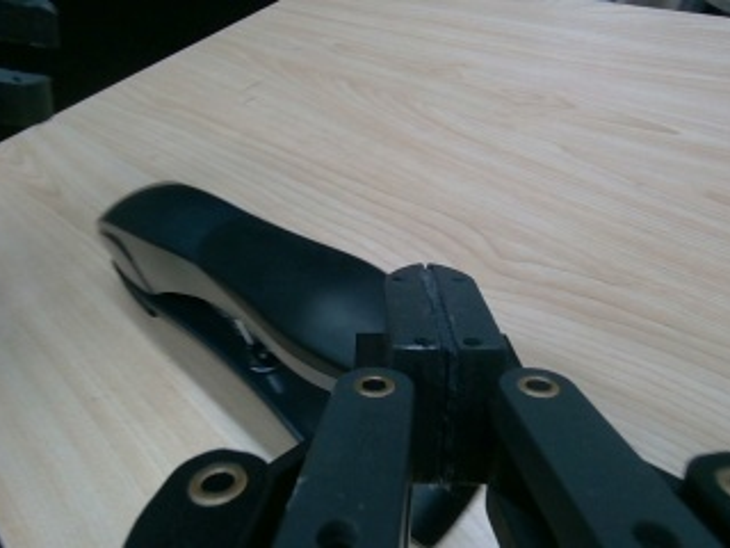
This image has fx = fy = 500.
What's the distance from my viewpoint to the spot at pixel (601, 85)?
=> About 37.1 cm.
How far is the spot at pixel (151, 167) from the spot at pixel (33, 350)?
=> 16.9 cm
depth from camera for the spot at pixel (560, 297)
=> Roughly 24.7 cm from the viewpoint.
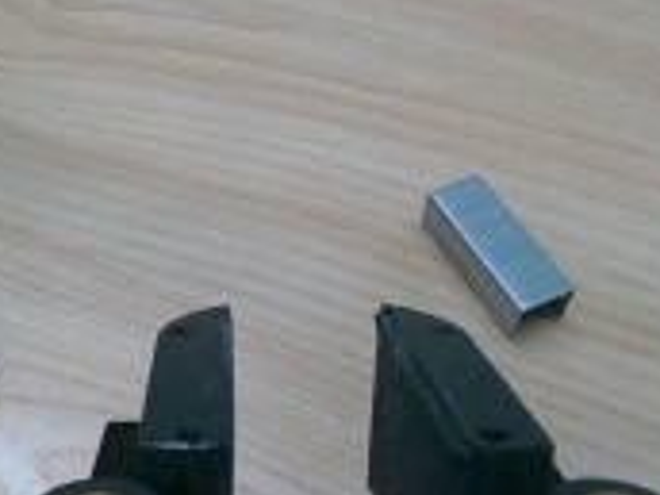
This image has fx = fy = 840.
What's the distance from my viewpoint to the spot at pixel (454, 397)?
=> About 8.1 cm.
How far is the spot at pixel (424, 285) from the spot at pixel (550, 366)?
=> 3.0 cm
depth from camera for the spot at pixel (270, 370)
=> Roughly 16.4 cm from the viewpoint.
